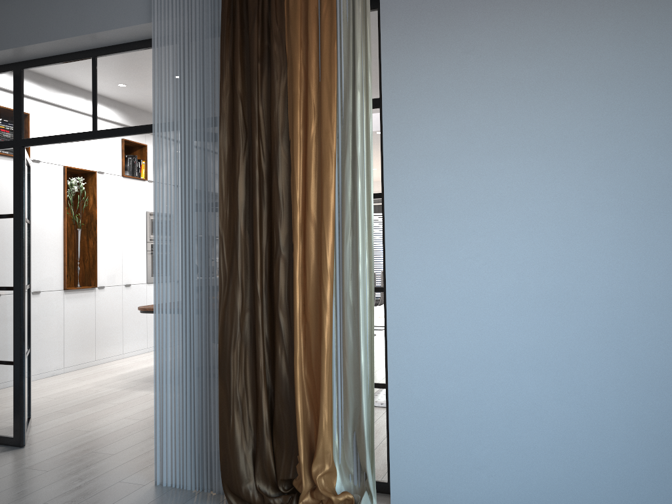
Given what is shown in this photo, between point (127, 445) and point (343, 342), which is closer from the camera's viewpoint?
point (343, 342)

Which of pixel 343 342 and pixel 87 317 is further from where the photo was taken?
pixel 87 317

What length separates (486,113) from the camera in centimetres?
279

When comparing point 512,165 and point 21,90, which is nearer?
point 512,165

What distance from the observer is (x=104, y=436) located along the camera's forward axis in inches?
167

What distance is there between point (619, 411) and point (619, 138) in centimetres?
121

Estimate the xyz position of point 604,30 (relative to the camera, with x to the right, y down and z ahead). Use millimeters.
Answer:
(1208, -930, 2622)

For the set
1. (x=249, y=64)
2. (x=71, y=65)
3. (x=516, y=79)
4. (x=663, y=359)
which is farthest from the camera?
(x=71, y=65)

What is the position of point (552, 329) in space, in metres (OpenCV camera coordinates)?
(0.99, 0.43, 2.67)

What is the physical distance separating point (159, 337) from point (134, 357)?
472cm

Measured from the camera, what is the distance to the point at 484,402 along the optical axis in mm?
2762

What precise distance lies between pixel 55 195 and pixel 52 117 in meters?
2.91

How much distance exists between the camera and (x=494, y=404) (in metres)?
2.74

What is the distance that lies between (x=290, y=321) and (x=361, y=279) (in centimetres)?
46

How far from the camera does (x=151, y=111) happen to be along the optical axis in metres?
3.73

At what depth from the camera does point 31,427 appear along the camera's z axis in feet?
14.8

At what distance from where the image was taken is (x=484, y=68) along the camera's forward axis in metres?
2.80

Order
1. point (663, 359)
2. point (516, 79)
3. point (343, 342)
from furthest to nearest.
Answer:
point (343, 342) → point (516, 79) → point (663, 359)

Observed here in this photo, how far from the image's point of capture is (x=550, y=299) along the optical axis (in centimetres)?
267

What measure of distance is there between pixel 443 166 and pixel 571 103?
2.11 feet

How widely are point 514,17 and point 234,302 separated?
1965 millimetres

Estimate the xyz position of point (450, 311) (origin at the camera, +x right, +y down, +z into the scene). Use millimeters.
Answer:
(556, 363, 2827)

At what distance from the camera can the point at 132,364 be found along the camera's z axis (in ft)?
23.4
